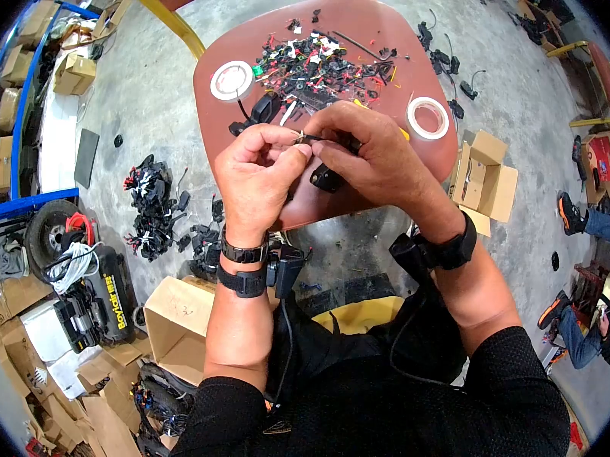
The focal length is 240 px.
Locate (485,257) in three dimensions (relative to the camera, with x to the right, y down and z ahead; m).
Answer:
(0.212, 0.032, 0.213)

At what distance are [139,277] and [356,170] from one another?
1.234m

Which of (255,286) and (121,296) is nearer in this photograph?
(255,286)

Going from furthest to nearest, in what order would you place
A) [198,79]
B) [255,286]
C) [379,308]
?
1. [379,308]
2. [198,79]
3. [255,286]

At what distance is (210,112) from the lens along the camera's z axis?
321 mm

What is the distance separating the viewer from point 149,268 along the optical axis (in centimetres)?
94.5

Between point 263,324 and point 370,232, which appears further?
point 370,232

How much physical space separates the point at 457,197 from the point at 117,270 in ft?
4.697

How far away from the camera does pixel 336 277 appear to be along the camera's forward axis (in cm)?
82.3

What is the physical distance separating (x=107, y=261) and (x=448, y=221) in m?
1.209

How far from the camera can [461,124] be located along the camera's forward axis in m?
0.643

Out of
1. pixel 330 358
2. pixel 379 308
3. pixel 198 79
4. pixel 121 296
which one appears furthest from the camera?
pixel 121 296

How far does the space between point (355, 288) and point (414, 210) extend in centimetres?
57.6

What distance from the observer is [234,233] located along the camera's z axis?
23.2 centimetres

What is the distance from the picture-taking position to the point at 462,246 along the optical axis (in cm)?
20.2

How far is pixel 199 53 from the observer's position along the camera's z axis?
0.339 meters

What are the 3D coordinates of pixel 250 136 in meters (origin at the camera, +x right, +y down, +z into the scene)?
(-0.050, -0.085, 0.199)

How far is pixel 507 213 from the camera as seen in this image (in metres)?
0.566

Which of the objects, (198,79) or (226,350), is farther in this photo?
(198,79)

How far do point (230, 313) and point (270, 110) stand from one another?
0.268m

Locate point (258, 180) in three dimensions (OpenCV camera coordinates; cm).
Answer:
(-4.1, -4.2, 20.3)

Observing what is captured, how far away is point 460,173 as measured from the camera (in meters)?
0.563

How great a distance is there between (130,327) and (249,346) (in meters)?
1.139
